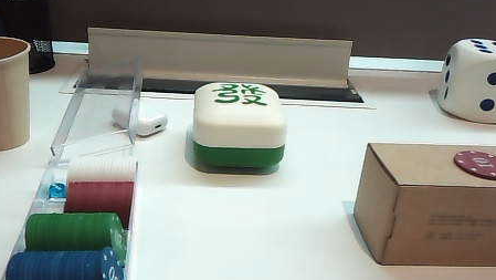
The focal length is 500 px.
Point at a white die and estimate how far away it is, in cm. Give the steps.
Pixel: (485, 74)
Edges: (478, 121), (493, 41)
Span in the image = √((493 − 478)² + (121 − 41)²) = 81 px
True span ≈ 9.8 cm
Distance = focal length × true span / span in the image = 500 × 9.8 / 81 = 60.5 cm
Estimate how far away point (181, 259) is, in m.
0.358
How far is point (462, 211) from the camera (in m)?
0.346
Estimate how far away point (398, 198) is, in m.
0.340
